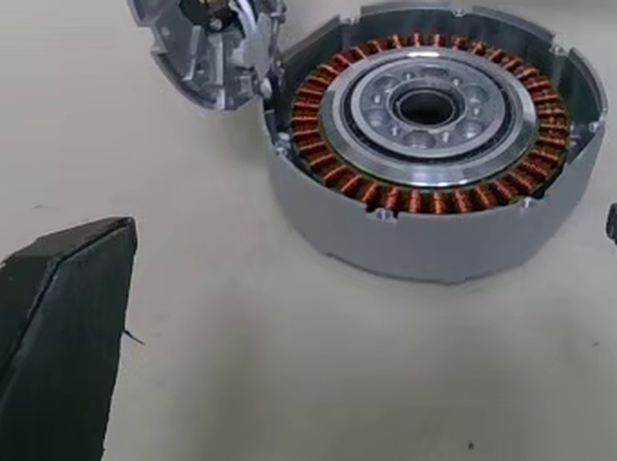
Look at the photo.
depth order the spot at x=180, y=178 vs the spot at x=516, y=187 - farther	The spot at x=180, y=178
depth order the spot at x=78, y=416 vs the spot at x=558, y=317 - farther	The spot at x=558, y=317
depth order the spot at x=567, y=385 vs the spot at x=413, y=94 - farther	The spot at x=413, y=94
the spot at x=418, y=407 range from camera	148 millimeters
